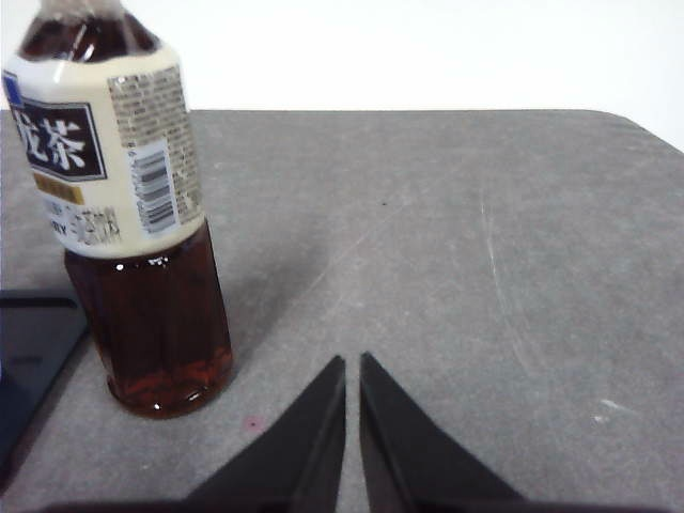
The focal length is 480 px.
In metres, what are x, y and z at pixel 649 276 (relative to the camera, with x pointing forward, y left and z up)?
(0.363, -0.224, -0.016)

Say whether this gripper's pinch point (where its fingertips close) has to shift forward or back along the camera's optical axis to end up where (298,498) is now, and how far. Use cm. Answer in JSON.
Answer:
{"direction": "back", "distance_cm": 5.6}

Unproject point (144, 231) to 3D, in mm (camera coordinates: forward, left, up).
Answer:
(192, 82, 9)

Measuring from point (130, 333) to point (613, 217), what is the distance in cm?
41.1

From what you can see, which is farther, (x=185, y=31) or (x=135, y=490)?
(x=185, y=31)

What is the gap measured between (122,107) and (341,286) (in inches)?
8.12

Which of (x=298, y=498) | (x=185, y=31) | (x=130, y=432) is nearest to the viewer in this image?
(x=298, y=498)

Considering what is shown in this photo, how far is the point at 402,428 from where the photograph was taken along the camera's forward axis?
84 mm

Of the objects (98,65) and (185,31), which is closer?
(98,65)

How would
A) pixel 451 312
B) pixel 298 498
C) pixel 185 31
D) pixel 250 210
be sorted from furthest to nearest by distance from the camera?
pixel 185 31
pixel 250 210
pixel 451 312
pixel 298 498

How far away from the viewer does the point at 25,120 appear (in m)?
0.17

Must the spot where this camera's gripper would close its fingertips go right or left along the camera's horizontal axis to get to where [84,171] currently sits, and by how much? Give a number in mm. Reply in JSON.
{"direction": "left", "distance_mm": 96}

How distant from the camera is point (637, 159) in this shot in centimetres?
55.7

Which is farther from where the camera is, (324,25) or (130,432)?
(324,25)

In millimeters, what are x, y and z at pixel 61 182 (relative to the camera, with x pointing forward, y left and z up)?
(177, 106, 27)

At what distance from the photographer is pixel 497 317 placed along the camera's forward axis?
319 millimetres

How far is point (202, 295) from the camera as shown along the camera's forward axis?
9.03 inches

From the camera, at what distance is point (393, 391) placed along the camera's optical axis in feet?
0.33

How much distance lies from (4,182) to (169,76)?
1.302 feet

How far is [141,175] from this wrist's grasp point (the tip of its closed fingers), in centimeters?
11.4

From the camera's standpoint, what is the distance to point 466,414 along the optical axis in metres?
0.25

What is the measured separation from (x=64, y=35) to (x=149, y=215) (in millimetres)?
66

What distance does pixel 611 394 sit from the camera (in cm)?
26.6

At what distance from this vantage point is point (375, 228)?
1.358 feet

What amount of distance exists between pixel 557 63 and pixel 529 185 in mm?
266

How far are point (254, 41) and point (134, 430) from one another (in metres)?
0.53

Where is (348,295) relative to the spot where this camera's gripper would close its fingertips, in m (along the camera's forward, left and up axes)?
(0.214, 0.002, 0.001)
